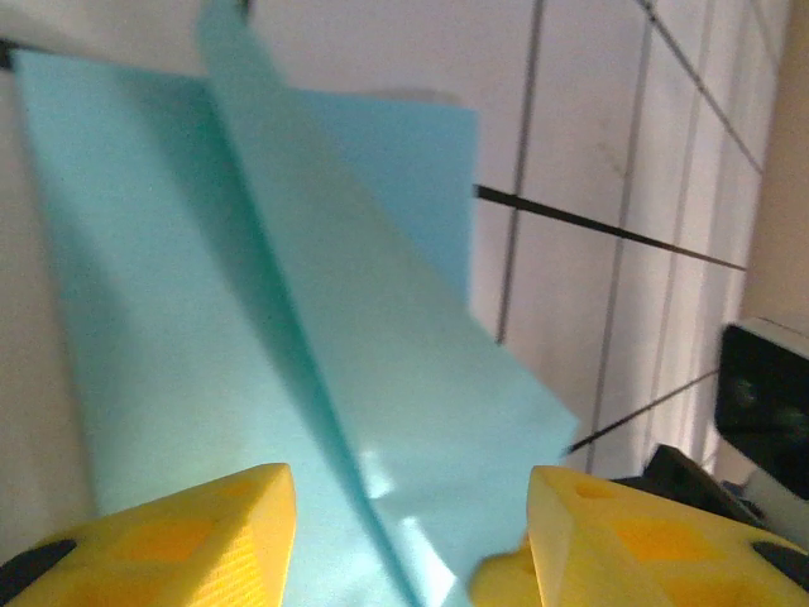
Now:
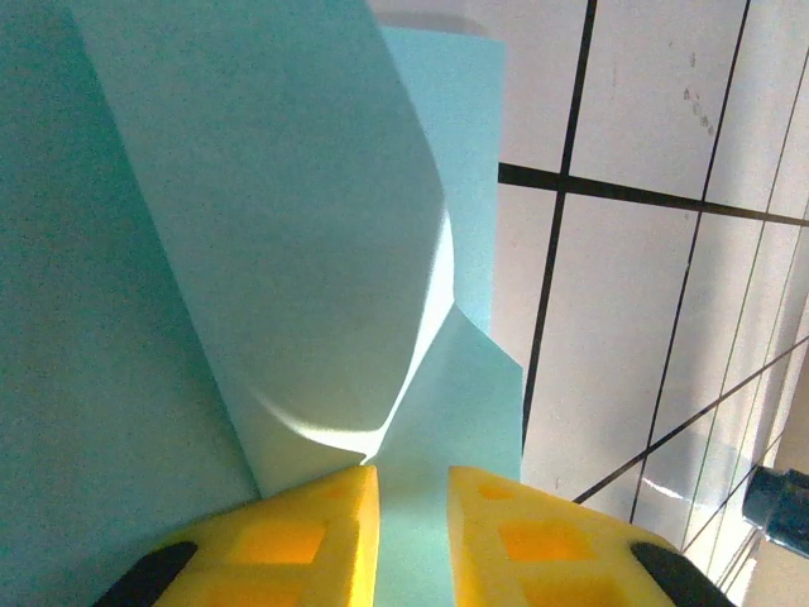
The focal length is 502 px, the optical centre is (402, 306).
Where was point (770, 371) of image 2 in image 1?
[697, 388]
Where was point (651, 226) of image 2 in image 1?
[583, 245]
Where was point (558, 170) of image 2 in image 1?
[511, 192]
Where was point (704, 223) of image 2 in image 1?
[625, 247]
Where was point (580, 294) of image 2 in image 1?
[534, 290]
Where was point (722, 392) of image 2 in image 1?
[654, 398]
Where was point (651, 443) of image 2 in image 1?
[597, 428]
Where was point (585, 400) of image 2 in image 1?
[543, 379]
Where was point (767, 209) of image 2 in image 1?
[675, 241]
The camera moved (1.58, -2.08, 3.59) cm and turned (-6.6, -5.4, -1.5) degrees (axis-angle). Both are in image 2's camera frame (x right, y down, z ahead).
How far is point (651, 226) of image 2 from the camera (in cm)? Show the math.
Match in image 1: (583, 245)
Lens distortion: small
Corrected for the turn = (583, 245) rotated by (6.6, 5.4, 1.5) degrees = (646, 187)
Parallax in y = 187 − 226 = -39 px
Pixels from centre = 187 − 306 = -119 px
Depth = (focal length × move down − pixels from centre × move ahead) ÷ parallax = (502 × (-2.08) − (-119) × 3.59) ÷ (-39) = (-1044.16 − (-427.21)) ÷ (-39) = -616.95 ÷ (-39) = 15.8 cm
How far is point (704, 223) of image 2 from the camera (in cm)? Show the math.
Match in image 1: (625, 247)
Lens distortion: small
Corrected for the turn = (625, 247) rotated by (6.6, 5.4, 1.5) degrees = (692, 190)
Parallax in y = 190 − 223 = -33 px
Pixels from centre = 190 − 306 = -116 px
Depth = (focal length × move down − pixels from centre × move ahead) ÷ parallax = (502 × (-2.08) − (-116) × 3.59) ÷ (-33) = (-1044.16 − (-416.44)) ÷ (-33) = -627.72 ÷ (-33) = 19.0 cm
